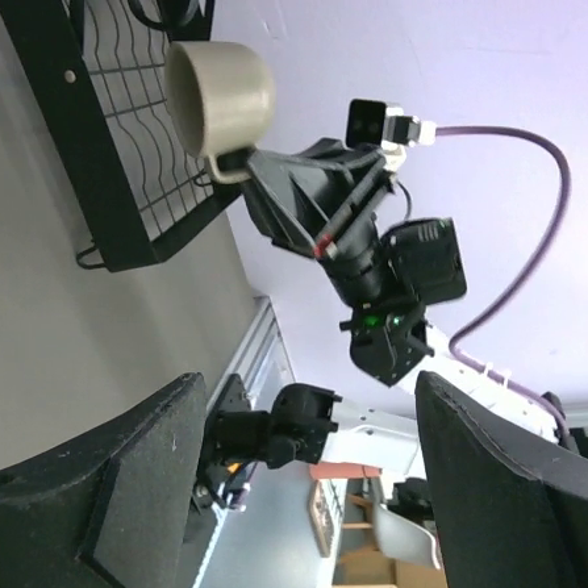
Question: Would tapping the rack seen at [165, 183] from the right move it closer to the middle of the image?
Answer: no

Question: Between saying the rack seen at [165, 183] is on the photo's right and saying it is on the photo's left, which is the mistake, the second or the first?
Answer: the first

